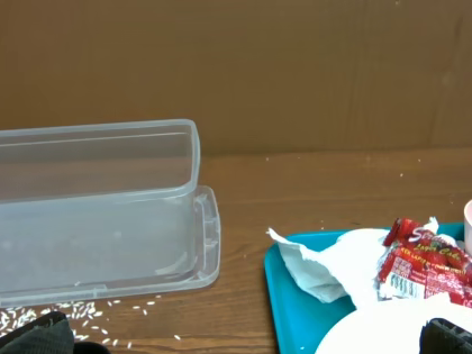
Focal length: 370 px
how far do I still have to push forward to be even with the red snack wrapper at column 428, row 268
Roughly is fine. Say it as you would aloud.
One hundred seventy-one millimetres

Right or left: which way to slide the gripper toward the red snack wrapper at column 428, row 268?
Right

